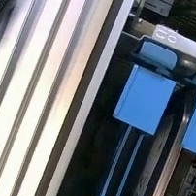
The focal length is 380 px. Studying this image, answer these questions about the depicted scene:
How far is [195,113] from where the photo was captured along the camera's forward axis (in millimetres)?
171

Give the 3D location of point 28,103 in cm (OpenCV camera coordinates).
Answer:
(-5.7, 0.5, 33.3)

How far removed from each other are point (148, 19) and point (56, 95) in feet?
0.48

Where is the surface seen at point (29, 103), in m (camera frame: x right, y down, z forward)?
(-0.057, 0.005, 0.333)

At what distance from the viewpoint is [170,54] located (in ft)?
0.56

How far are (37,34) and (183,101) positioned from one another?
0.619 ft

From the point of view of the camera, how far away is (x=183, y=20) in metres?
0.24

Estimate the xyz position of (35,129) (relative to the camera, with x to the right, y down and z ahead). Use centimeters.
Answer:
(-5.2, 2.7, 33.1)

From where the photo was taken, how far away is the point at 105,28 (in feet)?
0.54

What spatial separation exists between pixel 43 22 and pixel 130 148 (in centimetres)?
17.4

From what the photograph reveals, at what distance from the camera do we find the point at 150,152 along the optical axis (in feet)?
0.65

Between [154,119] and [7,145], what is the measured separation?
0.19 m

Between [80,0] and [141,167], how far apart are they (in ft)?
0.62

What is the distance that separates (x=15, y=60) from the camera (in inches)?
13.28

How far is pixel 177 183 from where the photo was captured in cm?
17.6

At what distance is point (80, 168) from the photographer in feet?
0.69

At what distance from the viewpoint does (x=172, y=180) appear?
17.6 cm
